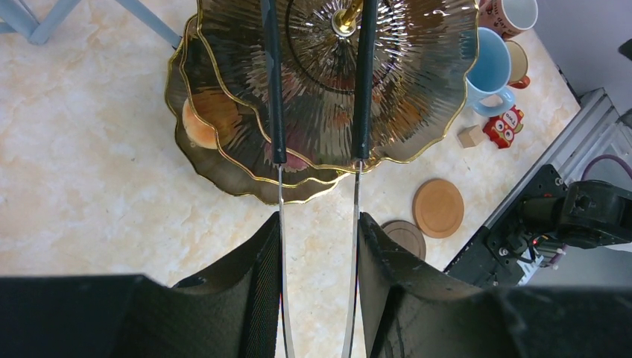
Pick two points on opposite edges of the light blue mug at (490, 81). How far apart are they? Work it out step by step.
Real size ~ 12.4 cm
Edges: (490, 116), (492, 31)
Size in pixels = sqrt((492 - 490)**2 + (116 - 31)**2) = 85 px
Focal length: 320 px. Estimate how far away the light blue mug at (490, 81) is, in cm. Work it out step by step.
Depth = focal length * real size / size in pixels = 320 * 12.4 / 85 = 46.7 cm
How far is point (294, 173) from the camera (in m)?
0.289
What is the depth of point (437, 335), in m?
0.053
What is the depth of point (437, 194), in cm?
49.0
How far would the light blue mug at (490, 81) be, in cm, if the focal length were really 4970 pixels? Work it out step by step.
Depth = focal length * real size / size in pixels = 4970 * 12.4 / 85 = 725.0 cm
